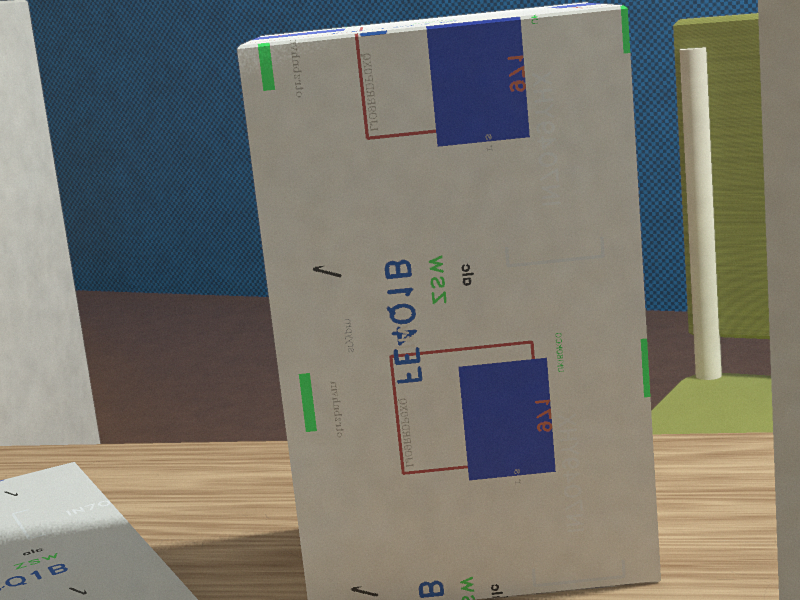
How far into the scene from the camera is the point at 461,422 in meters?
0.355

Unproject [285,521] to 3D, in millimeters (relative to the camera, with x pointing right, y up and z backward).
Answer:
(-38, -74, -437)

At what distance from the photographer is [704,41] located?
1357mm

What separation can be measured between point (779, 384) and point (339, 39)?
0.172 m

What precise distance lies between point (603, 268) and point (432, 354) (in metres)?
0.051

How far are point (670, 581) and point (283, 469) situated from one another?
16.9 centimetres

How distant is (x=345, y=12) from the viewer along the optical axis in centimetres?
372.4

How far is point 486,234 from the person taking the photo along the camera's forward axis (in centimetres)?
34.3

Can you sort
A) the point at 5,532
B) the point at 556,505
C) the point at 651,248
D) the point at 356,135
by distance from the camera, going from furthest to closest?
the point at 651,248, the point at 5,532, the point at 556,505, the point at 356,135

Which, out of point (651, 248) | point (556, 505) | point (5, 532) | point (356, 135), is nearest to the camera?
point (356, 135)

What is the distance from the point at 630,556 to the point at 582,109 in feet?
0.412

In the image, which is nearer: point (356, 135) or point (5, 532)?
point (356, 135)

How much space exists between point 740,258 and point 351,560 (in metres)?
1.107

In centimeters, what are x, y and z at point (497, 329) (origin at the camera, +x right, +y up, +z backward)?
(2.6, -0.8, -34.9)

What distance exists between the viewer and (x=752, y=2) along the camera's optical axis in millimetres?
3167

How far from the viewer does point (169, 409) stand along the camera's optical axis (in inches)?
121.03

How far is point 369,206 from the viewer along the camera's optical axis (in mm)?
340

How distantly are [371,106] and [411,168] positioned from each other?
19 millimetres

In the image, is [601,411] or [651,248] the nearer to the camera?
[601,411]

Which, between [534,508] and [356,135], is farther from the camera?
[534,508]

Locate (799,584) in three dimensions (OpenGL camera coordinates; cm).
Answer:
(6.1, -4.4, -20.0)

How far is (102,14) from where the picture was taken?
415.6 cm

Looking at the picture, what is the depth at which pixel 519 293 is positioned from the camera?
34.6cm
